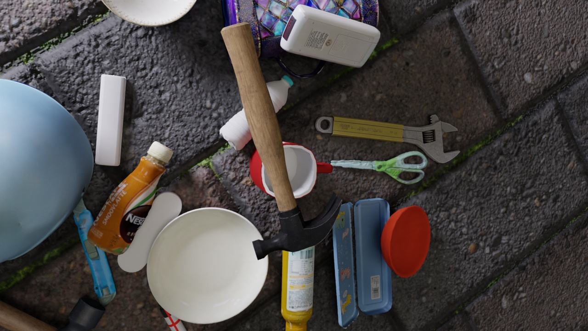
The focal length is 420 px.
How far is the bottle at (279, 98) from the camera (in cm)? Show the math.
Edge pixels: (227, 142), (291, 79)
True size across the line of sight ≈ 13.7 cm
Apparent size = √((291 − 227)² + (142 − 79)²) = 90 px
Depth = focal length × true size / apparent size = 420 × 13.7 / 90 = 63.9 cm
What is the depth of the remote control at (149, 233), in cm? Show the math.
Edge pixels: (176, 193), (124, 271)
True size across the line of sight ≈ 14.1 cm
Apparent size = √((176 − 124)² + (271 − 193)²) = 94 px
Depth = focal length × true size / apparent size = 420 × 14.1 / 94 = 63.0 cm
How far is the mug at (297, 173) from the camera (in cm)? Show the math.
Edge pixels: (249, 168), (333, 168)
True size across the line of sight ≈ 12.7 cm
Apparent size = 333 − 249 = 84 px
Depth = focal length × true size / apparent size = 420 × 12.7 / 84 = 63.5 cm
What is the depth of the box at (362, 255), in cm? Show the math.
Edge pixels: (364, 199), (366, 315)
True size across the line of sight ≈ 19.9 cm
Apparent size = √((366 − 364)² + (315 − 199)²) = 116 px
Depth = focal length × true size / apparent size = 420 × 19.9 / 116 = 72.1 cm
